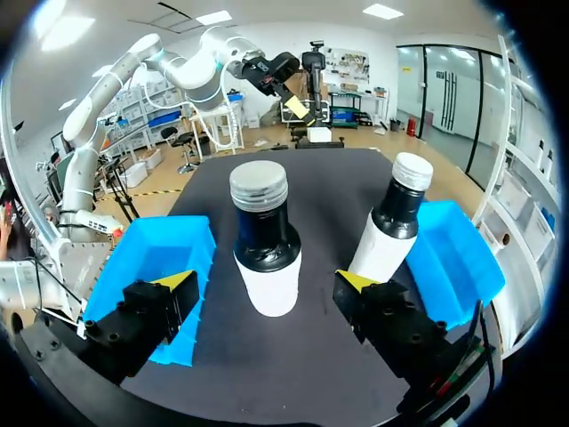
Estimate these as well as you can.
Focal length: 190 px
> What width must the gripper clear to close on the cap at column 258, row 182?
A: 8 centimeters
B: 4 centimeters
B
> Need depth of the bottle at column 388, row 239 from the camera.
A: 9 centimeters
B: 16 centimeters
B
